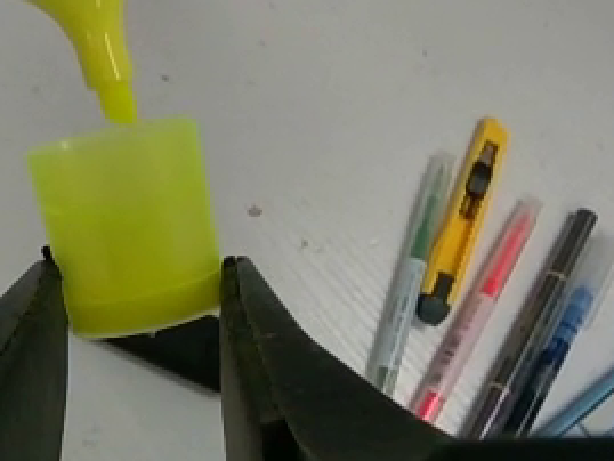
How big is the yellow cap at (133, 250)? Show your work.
Physical span: about 3.2 cm
Endpoints: (109, 129), (149, 330)
Apparent span = sqrt((149 - 109)^2 + (330 - 129)^2) = 205 px
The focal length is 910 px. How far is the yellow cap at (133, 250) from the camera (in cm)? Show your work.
Depth = focal length * physical span / apparent span = 910 * 3.2 / 205 = 14.2 cm
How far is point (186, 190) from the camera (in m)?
0.14
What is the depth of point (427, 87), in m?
0.41
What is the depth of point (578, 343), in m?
0.39
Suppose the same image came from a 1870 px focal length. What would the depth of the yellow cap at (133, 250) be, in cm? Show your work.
Depth = focal length * physical span / apparent span = 1870 * 3.2 / 205 = 29.2 cm
